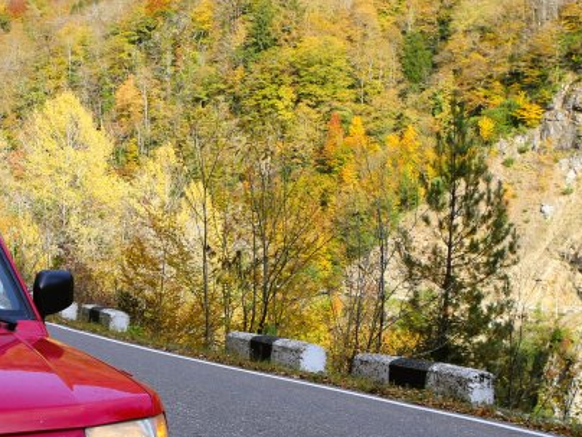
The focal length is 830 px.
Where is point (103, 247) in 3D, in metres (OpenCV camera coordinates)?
(-8.94, 1.37, 38.58)

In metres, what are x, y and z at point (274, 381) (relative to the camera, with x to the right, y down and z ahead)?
(-0.25, 2.21, 11.26)

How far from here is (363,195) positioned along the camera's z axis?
1245 inches

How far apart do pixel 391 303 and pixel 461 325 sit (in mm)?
8020

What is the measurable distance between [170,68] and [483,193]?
54147 millimetres

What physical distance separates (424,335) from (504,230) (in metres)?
5.08

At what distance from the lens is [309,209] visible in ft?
72.6

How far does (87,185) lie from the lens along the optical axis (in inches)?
1556

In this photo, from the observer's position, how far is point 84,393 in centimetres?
250

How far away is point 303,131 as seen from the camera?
196 feet

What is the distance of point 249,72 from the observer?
80.7 meters

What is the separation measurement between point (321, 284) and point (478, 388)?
14.8m

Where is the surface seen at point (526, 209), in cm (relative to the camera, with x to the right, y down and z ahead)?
(1971, -61, 7430)

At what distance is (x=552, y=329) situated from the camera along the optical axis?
47710mm

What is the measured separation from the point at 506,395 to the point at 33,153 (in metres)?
26.0

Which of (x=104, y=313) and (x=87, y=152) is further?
(x=87, y=152)

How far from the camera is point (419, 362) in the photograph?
1170 centimetres

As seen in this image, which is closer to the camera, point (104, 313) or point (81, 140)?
point (104, 313)

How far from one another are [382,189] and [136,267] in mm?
8912

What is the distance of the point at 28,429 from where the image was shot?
2.24 metres

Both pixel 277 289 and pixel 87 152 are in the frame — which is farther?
pixel 87 152
